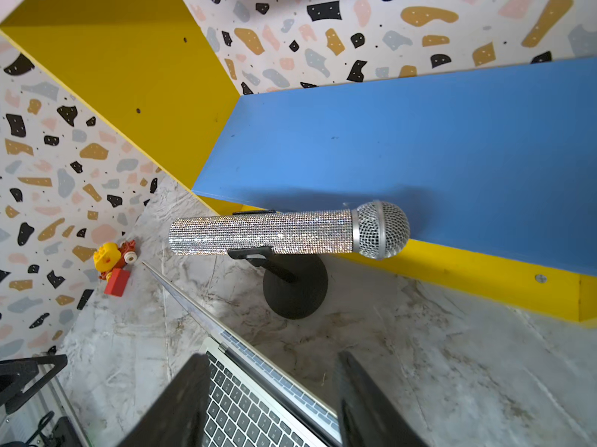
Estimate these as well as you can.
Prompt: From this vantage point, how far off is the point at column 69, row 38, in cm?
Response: 23.7 cm

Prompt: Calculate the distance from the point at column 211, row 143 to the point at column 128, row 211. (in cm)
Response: 45.2 cm

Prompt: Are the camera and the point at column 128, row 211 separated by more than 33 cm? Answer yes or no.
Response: yes

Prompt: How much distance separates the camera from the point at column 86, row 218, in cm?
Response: 60.8 cm

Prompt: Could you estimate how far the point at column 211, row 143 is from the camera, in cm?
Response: 42.4 cm

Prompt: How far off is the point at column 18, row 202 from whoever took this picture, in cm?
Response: 49.3 cm

